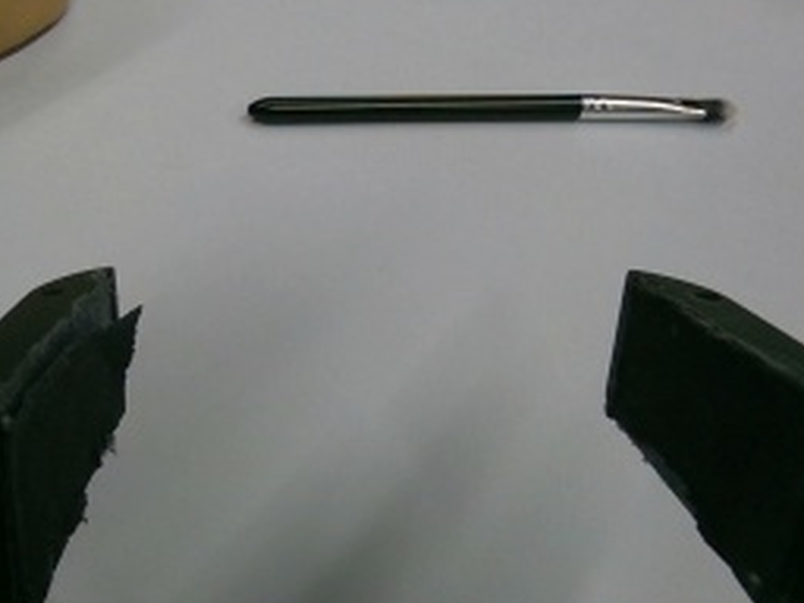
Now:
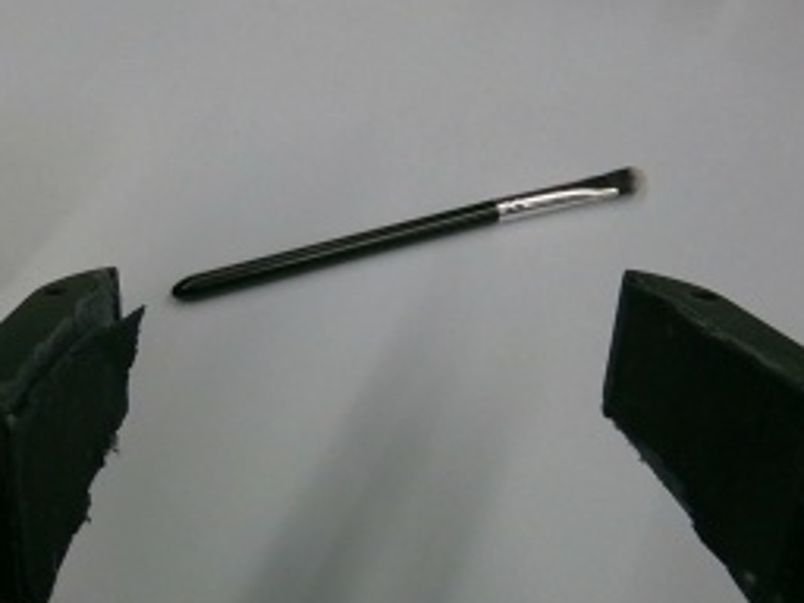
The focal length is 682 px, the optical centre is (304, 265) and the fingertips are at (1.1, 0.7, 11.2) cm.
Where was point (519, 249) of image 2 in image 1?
[595, 152]
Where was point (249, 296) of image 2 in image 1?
[323, 135]
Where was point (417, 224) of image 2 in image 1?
[500, 100]
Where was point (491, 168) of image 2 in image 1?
[581, 68]
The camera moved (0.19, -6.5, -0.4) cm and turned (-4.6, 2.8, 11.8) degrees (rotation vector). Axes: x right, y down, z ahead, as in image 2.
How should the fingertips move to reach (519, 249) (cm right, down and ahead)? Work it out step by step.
Match in image 1: (595, 152)
Lens distortion: small
Corrected for the turn = (595, 152) rotated by (4.6, -2.8, -11.8) degrees = (527, 44)
Parallax in y = 44 - 249 = -205 px
Pixels from centre = 44 - 265 = -221 px
Depth = (focal length * move down - pixels from centre * move ahead) / parallax = (682 * (-6.5) - (-221) * (-0.4)) / (-205) = (-4433 - 88.4) / (-205) = -4521.4 / (-205) = 22.1 cm
Right of the camera = (x - centre x) * depth / focal length = (519 - 304) * 22.1 / 682 = 7.0 cm
Down from the camera = (y - centre y) * depth / focal length = (249 - 265) * 22.1 / 682 = -0.5 cm
Offset = (right, down, depth) - fingertips = (7.0, -0.5, 22.1) - (1.1, 0.7, 11.2) = (5.9, -1.2, 10.9) cm
Between the fingers? no
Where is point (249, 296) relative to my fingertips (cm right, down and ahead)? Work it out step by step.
Match in image 1: (323, 135)
Lens distortion: small
Corrected for the turn = (323, 135) rotated by (4.6, -2.8, -11.8) degrees = (257, 80)
Parallax in y = 80 - 296 = -216 px
Pixels from centre = 80 - 265 = -185 px
Depth = (focal length * move down - pixels from centre * move ahead) / parallax = (682 * (-6.5) - (-185) * (-0.4)) / (-216) = (-4433 - 74) / (-216) = -4507 / (-216) = 20.9 cm
Right of the camera = (x - centre x) * depth / focal length = (249 - 304) * 20.9 / 682 = -1.7 cm
Down from the camera = (y - centre y) * depth / focal length = (296 - 265) * 20.9 / 682 = 0.9 cm
Offset = (right, down, depth) - fingertips = (-1.7, 0.9, 20.9) - (1.1, 0.7, 11.2) = (-2.8, 0.2, 9.7) cm
Between the fingers? no
